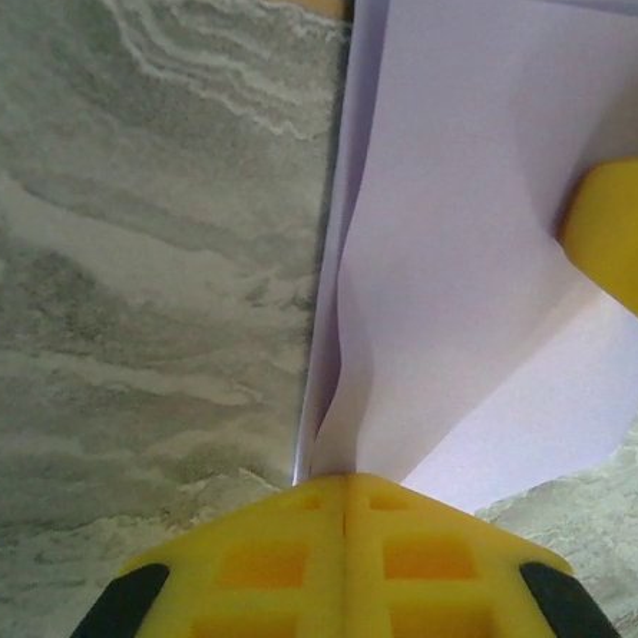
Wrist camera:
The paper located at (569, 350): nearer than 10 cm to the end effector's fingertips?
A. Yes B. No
A.
